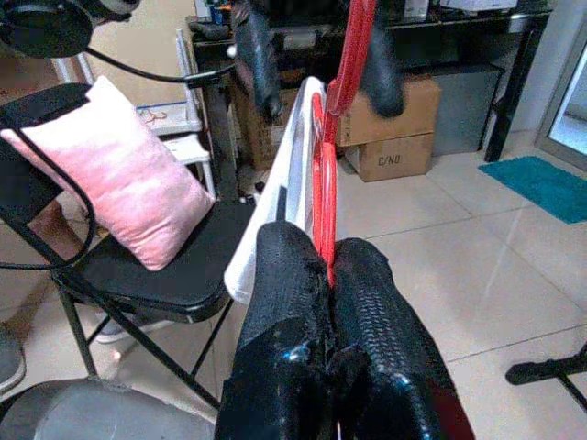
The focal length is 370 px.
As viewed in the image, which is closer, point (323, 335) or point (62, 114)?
point (323, 335)

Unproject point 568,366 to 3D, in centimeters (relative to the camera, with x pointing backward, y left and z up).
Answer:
(-90.5, -68.4, -37.1)

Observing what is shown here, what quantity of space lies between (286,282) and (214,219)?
0.850 meters

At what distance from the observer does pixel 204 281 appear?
75.5 cm

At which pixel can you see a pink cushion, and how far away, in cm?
[110, 188], 72.0 cm

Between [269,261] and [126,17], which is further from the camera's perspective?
[126,17]

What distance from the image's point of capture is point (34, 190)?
687 mm

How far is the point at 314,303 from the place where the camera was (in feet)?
0.219

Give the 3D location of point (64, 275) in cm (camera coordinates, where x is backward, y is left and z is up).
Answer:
(-75.0, 47.1, -12.0)

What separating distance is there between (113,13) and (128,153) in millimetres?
506

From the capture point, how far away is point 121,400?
295 millimetres

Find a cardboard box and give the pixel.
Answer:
[394,159]

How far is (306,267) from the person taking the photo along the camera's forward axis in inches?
2.84

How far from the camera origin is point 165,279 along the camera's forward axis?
0.769 metres

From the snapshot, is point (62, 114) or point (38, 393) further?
point (62, 114)

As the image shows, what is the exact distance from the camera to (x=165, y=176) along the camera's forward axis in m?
0.783

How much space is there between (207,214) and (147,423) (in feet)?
2.105

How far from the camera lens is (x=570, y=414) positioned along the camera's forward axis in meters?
0.849

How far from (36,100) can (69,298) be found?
440 millimetres
